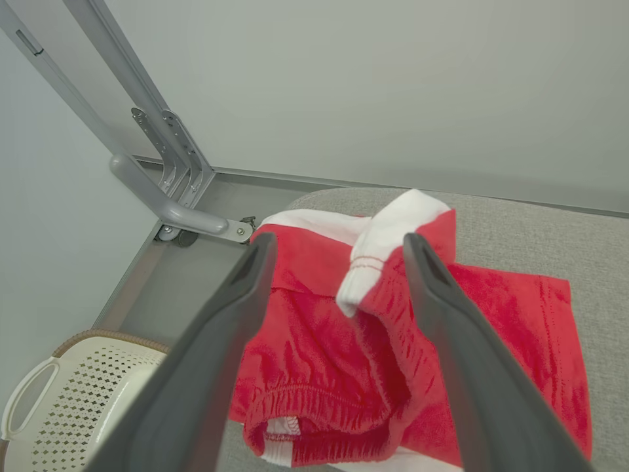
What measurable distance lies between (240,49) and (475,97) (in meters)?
0.357

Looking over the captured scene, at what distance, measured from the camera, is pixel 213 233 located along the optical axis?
703 mm

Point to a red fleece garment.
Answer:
(500, 314)

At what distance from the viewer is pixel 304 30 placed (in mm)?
433

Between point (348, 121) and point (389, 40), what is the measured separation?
0.489 feet

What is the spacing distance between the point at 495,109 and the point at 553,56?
0.093 metres

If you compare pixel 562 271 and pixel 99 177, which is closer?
pixel 562 271

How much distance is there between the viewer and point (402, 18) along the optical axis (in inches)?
15.13

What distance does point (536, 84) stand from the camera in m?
0.400

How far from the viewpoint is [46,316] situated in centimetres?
49.9

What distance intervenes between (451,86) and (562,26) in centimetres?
13.9

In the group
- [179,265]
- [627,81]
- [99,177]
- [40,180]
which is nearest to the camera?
[627,81]

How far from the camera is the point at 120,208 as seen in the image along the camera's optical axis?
58.4cm

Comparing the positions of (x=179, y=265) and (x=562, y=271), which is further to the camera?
(x=179, y=265)

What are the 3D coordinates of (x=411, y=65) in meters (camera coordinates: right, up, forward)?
(0.134, 0.237, 0.431)

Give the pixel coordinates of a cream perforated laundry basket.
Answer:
(75, 393)

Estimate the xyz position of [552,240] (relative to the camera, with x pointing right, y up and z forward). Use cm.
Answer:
(19.6, -0.4, 25.3)

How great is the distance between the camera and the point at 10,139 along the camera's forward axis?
409mm

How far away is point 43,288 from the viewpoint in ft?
1.599
